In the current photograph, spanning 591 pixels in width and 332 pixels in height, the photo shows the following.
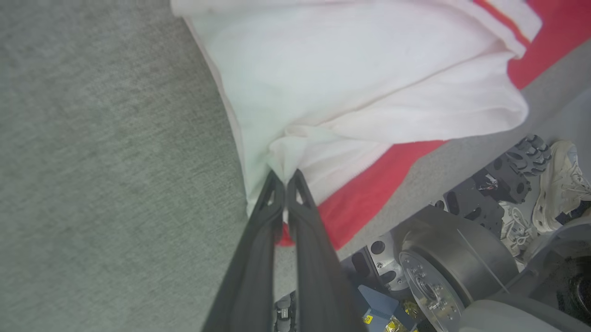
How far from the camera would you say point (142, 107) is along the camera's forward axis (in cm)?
9.5

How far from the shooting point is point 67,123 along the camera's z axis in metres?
0.089

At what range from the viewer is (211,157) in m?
0.107

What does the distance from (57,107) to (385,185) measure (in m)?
0.166

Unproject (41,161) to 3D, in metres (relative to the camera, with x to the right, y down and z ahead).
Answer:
(-0.105, 0.001, 0.090)

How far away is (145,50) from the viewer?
9.0cm

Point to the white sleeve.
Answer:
(350, 87)

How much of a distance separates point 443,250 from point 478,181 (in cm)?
20.3

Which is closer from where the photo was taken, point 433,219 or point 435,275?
point 435,275

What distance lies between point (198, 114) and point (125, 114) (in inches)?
1.14

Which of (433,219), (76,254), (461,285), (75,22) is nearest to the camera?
(75,22)

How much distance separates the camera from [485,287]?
0.903ft

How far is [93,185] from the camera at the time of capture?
97mm

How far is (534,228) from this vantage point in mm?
467

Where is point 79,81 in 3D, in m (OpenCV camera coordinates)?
(-0.085, -0.031, 0.087)

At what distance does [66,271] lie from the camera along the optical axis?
4.07 inches

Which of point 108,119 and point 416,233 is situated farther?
point 416,233

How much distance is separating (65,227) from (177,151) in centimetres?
6.1
